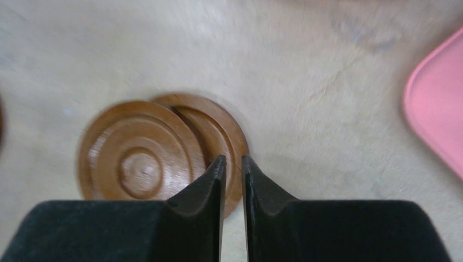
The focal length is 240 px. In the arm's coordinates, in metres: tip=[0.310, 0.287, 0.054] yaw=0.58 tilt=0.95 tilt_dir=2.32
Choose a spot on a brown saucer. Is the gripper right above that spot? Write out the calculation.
Brown saucer: at (142, 158)
Going straight down, the gripper lands at: (242, 156)
Error right in the picture ≈ -0.076 m
Error up in the picture ≈ -0.001 m
Picture right, in the arm's axes = (cos(yaw), sin(yaw)) = (cos(0.58), sin(0.58)) = (0.836, 0.548)
Picture up, in the arm's axes = (-sin(yaw), cos(yaw)) = (-0.548, 0.836)
Move = error right * picture right + error up * picture up = -0.076 * (0.836, 0.548) + (-0.001) * (-0.548, 0.836) = (-0.063, -0.042) m
Target = tip + move = (0.310, 0.287) + (-0.063, -0.042) = (0.247, 0.245) m
Distance to move = sqrt((-0.063)^2 + (-0.042)^2) = 0.076 m
Lined up (within 0.02 m)? 0.076 >= 0.02, so no
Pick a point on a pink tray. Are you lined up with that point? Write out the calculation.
Pink tray: at (433, 97)
Going straight down, the gripper lands at: (242, 156)
Error right in the picture ≈ 0.128 m
Error up in the picture ≈ 0.040 m
Picture right, in the arm's axes = (cos(yaw), sin(yaw)) = (cos(0.58), sin(0.58)) = (0.836, 0.548)
Picture up, in the arm's axes = (-sin(yaw), cos(yaw)) = (-0.548, 0.836)
Move = error right * picture right + error up * picture up = 0.128 * (0.836, 0.548) + 0.040 * (-0.548, 0.836) = (0.085, 0.104) m
Target = tip + move = (0.310, 0.287) + (0.085, 0.104) = (0.395, 0.391) m
Distance to move = sqrt(0.085^2 + 0.104^2) = 0.134 m
Lined up (within 0.02 m)? 0.134 >= 0.02, so no
